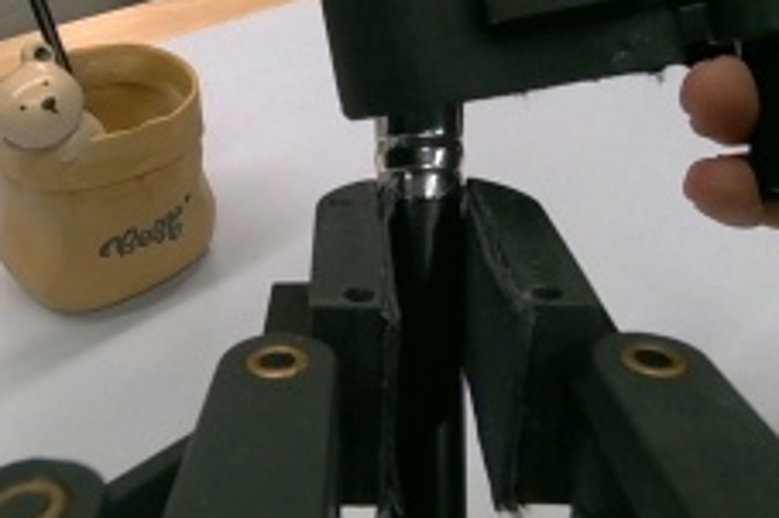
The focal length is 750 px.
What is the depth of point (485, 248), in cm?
8.2
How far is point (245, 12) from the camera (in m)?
0.54
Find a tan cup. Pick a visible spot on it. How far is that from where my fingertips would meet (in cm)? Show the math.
Where the fingertips would meet: at (415, 244), depth ≈ 11.2 cm
Tan cup: at (108, 210), depth ≈ 26.0 cm
Ahead = object depth − fingertip depth = 26.0 − 11.2 = 14.8 cm
Right of the fingertips ≈ -9.3 cm
Down from the fingertips ≈ -0.3 cm
Straight-line distance = √(ahead² + right² + down²) = √(14.8² + (-9.3)² + (-0.3)²) = 17.5 cm
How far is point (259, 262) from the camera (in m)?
0.32
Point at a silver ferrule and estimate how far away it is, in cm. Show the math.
Location: (420, 138)
Opposite edges: (379, 152), (461, 152)
Apparent size = 461 − 379 = 82 px
Actual size ≈ 1.0 cm
Depth = focal length × actual size ÷ apparent size = 750 × 1.0 ÷ 82 = 9.1 cm
